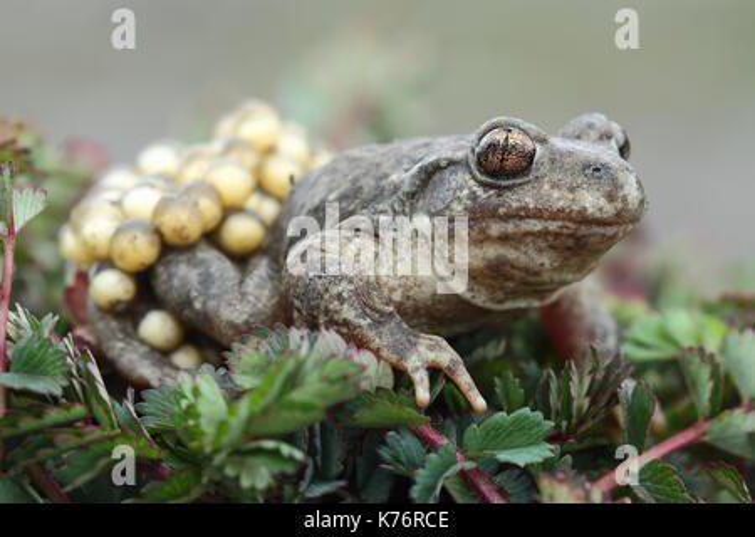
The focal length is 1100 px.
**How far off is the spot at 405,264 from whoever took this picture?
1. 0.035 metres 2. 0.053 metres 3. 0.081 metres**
3.

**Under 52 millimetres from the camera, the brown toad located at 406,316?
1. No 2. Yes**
1.

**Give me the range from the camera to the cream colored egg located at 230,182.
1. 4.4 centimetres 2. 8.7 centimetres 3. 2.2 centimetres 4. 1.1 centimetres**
2.

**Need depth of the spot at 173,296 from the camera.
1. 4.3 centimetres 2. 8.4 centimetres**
2.

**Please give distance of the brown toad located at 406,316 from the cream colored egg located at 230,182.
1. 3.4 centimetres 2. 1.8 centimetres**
2.

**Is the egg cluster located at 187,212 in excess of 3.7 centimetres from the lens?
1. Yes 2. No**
1.

